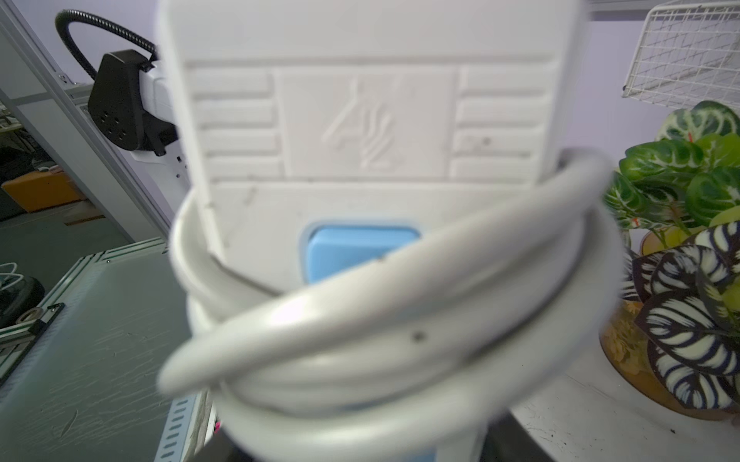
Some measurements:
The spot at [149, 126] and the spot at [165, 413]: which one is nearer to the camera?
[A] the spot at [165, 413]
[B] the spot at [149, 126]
B
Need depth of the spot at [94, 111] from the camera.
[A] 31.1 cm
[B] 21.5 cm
A
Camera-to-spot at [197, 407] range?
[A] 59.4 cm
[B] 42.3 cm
B
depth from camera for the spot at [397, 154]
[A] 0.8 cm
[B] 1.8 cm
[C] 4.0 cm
C
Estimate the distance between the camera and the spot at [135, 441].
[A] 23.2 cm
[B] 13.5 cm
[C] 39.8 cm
C
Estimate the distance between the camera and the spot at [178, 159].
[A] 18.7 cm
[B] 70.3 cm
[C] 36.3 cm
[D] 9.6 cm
C
